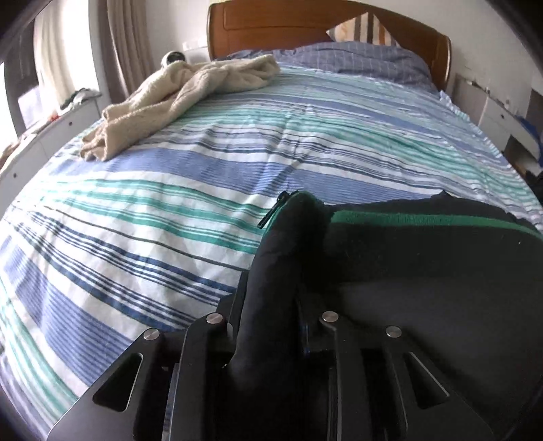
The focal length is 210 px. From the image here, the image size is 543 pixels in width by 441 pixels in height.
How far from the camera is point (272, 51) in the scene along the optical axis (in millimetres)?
965

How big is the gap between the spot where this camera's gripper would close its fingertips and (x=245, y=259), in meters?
0.020

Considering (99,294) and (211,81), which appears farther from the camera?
(211,81)

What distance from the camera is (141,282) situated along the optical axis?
0.394ft

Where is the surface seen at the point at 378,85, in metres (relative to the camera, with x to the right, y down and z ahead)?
(0.443, -0.567, 0.627)

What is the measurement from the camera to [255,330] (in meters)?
0.074

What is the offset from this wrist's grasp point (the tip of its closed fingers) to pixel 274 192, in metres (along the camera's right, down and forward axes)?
(0.004, -0.063, 0.048)

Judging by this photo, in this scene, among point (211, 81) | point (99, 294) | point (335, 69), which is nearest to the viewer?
point (99, 294)

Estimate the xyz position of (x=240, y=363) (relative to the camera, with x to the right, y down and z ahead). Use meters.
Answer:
(-0.011, 0.050, 0.063)

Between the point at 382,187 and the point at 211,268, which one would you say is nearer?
the point at 211,268

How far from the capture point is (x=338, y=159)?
22.5 centimetres

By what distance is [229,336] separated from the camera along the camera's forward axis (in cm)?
7.5

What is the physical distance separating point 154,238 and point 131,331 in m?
0.073

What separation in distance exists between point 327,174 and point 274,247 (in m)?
0.126

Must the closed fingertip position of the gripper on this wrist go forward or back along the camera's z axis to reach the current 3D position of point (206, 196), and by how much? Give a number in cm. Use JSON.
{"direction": "forward", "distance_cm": 4.6}

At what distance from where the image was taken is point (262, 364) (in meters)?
0.064

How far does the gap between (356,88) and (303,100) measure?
0.306 meters

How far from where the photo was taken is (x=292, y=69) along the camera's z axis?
734mm

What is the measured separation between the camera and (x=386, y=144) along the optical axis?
271 millimetres

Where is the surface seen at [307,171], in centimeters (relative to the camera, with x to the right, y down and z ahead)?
(3.8, -5.4, 20.5)

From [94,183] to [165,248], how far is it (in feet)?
0.569

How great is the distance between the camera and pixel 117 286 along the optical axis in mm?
115

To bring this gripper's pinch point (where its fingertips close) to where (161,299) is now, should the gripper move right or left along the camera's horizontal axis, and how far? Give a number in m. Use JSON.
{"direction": "left", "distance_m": 0.068}

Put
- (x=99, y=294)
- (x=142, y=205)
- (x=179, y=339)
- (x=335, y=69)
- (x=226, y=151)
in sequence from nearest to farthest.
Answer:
(x=179, y=339) < (x=99, y=294) < (x=142, y=205) < (x=226, y=151) < (x=335, y=69)

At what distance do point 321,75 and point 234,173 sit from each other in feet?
2.399

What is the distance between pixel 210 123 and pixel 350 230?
0.273 meters

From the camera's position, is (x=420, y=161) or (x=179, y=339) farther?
(x=420, y=161)
